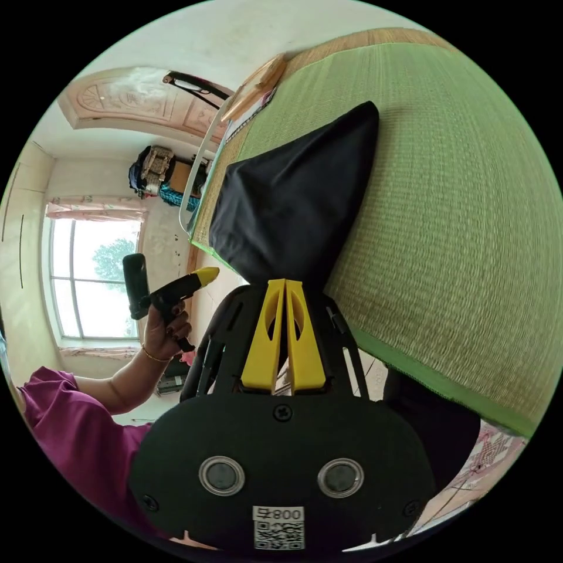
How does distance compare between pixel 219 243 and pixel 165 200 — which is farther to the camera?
pixel 165 200

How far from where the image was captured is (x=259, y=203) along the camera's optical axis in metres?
0.33

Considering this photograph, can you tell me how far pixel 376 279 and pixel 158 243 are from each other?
372.2 centimetres

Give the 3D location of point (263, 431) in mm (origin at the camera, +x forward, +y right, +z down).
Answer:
(39, -7, 45)

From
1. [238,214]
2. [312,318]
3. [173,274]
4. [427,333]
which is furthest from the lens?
[173,274]

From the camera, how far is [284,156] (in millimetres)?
291

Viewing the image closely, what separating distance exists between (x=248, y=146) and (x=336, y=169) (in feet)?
1.62

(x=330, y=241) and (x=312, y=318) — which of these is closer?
(x=312, y=318)

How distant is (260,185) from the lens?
0.33 meters

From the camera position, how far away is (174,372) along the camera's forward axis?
3175 millimetres

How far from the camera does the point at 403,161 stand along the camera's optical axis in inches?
6.20

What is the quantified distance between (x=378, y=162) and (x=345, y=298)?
0.727ft

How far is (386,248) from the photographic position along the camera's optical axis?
187 mm

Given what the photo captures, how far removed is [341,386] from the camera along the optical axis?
0.06 meters

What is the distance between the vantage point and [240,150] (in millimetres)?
540

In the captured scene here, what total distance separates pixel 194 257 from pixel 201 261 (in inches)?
11.57

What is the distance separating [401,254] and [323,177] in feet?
0.57

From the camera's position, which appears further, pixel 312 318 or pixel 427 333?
pixel 427 333

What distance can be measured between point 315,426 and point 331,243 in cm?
22.1

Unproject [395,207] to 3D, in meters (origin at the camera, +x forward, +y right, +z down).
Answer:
(0.178, 0.149, -0.106)

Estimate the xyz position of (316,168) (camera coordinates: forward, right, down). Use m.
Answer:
(0.242, 0.055, -0.204)

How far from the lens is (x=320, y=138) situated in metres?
0.22

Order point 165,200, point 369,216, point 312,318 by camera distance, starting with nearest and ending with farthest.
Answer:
1. point 312,318
2. point 369,216
3. point 165,200
